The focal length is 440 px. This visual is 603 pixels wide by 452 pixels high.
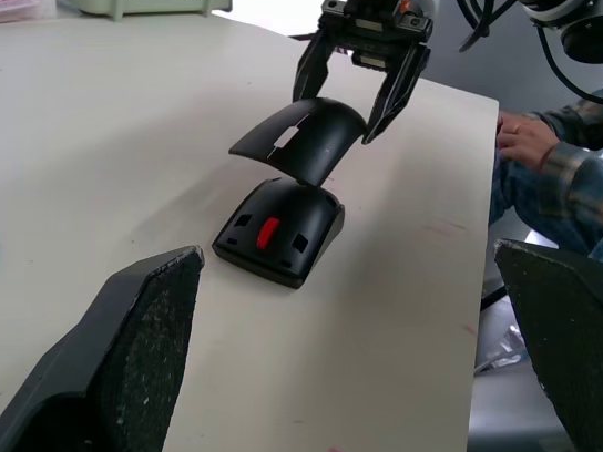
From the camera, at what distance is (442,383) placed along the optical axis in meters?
0.20

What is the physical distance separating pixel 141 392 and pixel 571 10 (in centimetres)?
38.5

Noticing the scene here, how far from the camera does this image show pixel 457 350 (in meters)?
0.23

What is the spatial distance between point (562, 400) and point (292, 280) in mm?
161

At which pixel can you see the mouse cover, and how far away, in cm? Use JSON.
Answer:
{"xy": [297, 142], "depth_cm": 25.9}

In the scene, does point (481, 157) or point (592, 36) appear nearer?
point (592, 36)

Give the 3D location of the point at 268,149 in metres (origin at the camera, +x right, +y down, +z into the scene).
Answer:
(-0.019, -0.045, 0.253)

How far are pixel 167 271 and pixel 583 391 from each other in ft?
0.25

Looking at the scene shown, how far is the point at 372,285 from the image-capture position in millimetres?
254

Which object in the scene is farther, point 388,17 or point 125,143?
point 125,143

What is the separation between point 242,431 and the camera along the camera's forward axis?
0.540 ft

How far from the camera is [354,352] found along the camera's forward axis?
0.21 m

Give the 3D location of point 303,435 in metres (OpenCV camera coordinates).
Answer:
(0.001, 0.081, 0.168)

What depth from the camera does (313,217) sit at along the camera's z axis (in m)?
0.26

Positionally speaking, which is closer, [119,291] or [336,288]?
[119,291]

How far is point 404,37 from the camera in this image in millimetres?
286

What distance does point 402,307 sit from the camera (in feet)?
0.80

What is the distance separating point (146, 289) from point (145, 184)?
0.779 feet
